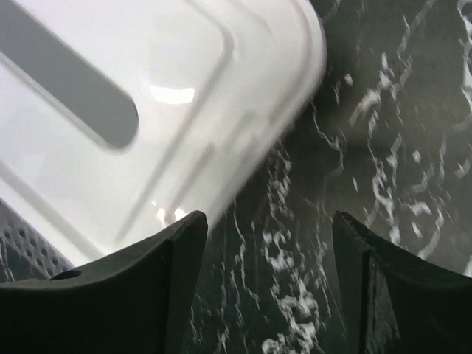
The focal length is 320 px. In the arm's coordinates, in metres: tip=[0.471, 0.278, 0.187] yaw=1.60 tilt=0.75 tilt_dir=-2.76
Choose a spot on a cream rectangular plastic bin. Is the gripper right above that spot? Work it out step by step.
Cream rectangular plastic bin: pixel (139, 95)
Spot straight below the gripper: (328, 169)
Gap right in the image ≈ -0.073 m
Gap up in the image ≈ 0.058 m
Image right, in the arm's axes = (cos(yaw), sin(yaw)) = (cos(1.60), sin(1.60)) = (-0.029, 1.000)
Image up, in the arm's axes = (-sin(yaw), cos(yaw)) = (-1.000, -0.029)
Move = gap right × image right + gap up × image up = -0.073 × (-0.029, 1.000) + 0.058 × (-1.000, -0.029) = (-0.056, -0.075) m
Goal = tip + move = (0.471, 0.278) + (-0.056, -0.075) = (0.415, 0.203) m
Distance to move = √((-0.056)² + (-0.075)²) = 0.094 m
Lined up (within 0.02 m)? 0.094 ≥ 0.02, so no
